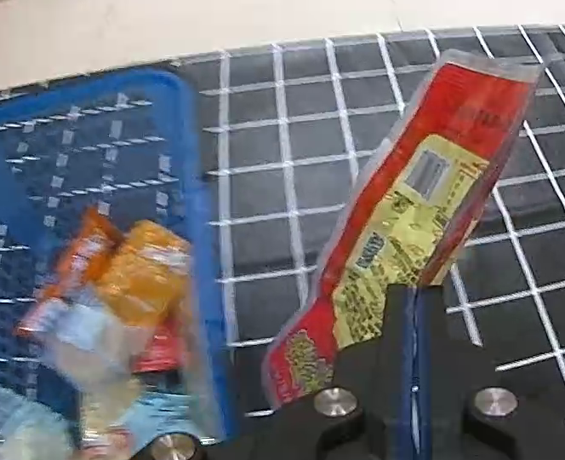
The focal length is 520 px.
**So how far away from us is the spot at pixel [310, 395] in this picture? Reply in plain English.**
The spot at pixel [310, 395] lies at roughly 3.4 inches from the camera.

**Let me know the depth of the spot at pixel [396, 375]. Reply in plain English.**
In camera coordinates, the spot at pixel [396, 375] has a depth of 3.5 inches.

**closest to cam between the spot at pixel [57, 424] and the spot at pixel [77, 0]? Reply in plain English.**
Of the two, the spot at pixel [57, 424] and the spot at pixel [77, 0], the one nearest the camera is the spot at pixel [57, 424].

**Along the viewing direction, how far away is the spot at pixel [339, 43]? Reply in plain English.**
As far as I can tell, the spot at pixel [339, 43] is 19.1 inches from the camera.

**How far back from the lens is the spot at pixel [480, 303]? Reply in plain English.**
Looking through the camera, the spot at pixel [480, 303] is about 12.8 inches away.

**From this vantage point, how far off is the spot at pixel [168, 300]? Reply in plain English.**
The distance from the camera to the spot at pixel [168, 300] comes out to 13.5 inches.

